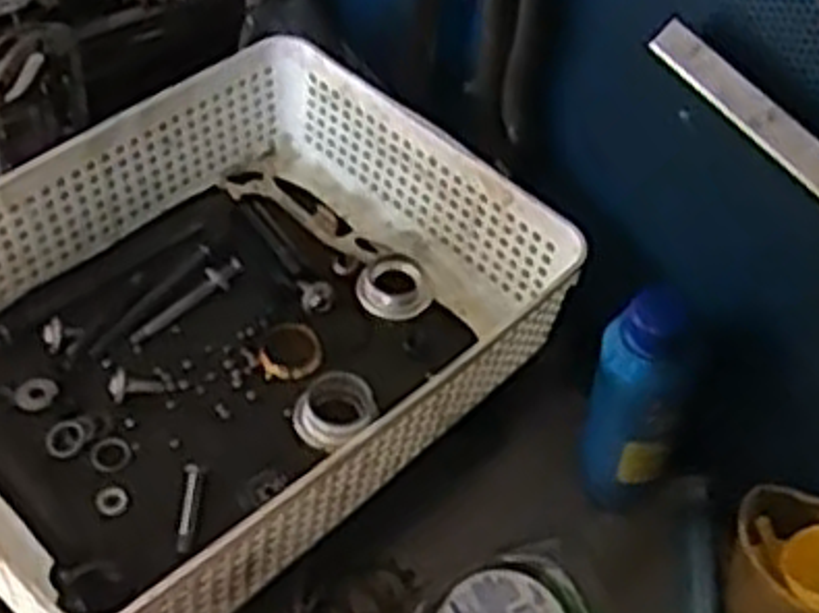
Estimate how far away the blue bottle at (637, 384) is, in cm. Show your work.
Opposite edges: (661, 287), (613, 508)
Physical size ≈ 11.6 cm
Size in the image = √((661 − 613)² + (508 − 287)²) = 226 px
Focal length ≈ 1220 px
Depth = focal length × physical size / size in the image = 1220 × 11.6 / 226 = 62.6 cm
